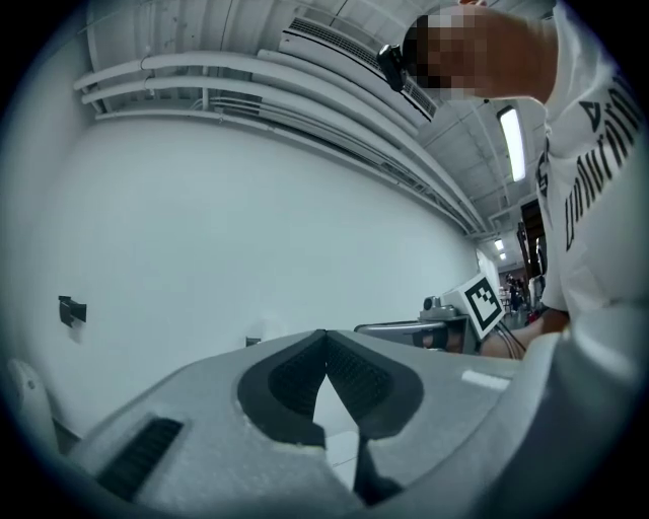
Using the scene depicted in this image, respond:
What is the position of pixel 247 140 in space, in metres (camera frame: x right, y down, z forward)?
(-0.561, -0.856, 0.893)

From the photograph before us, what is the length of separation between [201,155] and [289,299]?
1.064m

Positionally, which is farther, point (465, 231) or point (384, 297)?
point (465, 231)

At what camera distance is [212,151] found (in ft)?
2.473

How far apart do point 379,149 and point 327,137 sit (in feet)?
1.594

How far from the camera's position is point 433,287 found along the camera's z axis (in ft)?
4.658

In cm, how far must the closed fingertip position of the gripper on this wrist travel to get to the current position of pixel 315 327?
74.7

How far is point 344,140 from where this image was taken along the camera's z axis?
3.660ft

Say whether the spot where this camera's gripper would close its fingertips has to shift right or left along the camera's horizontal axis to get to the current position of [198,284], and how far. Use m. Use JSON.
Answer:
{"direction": "left", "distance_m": 0.592}

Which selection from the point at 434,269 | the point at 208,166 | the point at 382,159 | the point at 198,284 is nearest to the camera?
the point at 198,284

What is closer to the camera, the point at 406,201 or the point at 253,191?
the point at 253,191

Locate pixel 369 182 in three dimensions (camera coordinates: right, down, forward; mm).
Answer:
(430, -709, 1350)

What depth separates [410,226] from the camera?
1477 millimetres

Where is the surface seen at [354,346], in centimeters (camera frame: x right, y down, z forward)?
(1.7, 5.2, 8.0)

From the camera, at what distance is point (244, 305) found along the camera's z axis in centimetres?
65.8

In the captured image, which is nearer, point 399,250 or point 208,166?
point 208,166

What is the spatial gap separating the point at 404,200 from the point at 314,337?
1.876 m

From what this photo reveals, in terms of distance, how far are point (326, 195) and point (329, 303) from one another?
0.746m

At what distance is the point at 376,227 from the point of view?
3.989 ft

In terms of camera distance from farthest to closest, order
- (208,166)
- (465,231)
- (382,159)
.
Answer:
(465,231) → (382,159) → (208,166)

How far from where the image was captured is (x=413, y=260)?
1.344 m

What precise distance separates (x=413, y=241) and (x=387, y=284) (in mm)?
642

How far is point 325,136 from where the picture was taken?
109.8cm

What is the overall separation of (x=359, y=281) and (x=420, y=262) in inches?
33.29

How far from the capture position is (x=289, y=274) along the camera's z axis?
80.0 centimetres

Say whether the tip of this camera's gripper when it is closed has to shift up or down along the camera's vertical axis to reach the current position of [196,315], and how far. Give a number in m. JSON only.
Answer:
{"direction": "down", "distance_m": 0.212}

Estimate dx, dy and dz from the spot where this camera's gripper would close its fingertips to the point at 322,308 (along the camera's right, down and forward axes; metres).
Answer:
(-0.017, 0.236, 0.719)
